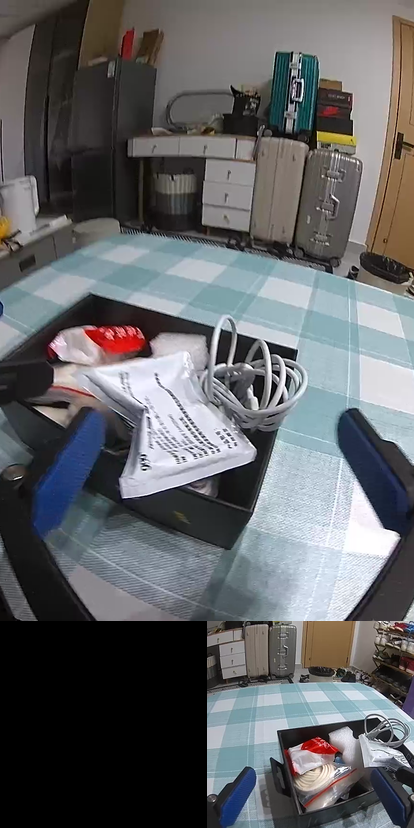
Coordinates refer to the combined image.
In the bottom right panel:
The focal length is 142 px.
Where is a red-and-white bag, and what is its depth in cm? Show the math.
Location: (312, 750)
Endpoints: (291, 762), (332, 745)
Apparent span = sqrt((332 - 291)^2 + (762 - 745)^2) = 44 px
Physical span: about 5.4 cm
Depth = focal length * physical span / apparent span = 142 * 5.4 / 44 = 17.4 cm
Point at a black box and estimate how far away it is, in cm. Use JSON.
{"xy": [291, 735], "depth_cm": 19.7}
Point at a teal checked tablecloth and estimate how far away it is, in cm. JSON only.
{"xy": [259, 721], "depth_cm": 31.8}
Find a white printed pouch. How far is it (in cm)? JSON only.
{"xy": [381, 756], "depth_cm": 13.8}
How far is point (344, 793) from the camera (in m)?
0.145
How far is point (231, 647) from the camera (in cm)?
132.1
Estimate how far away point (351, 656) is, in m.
2.371
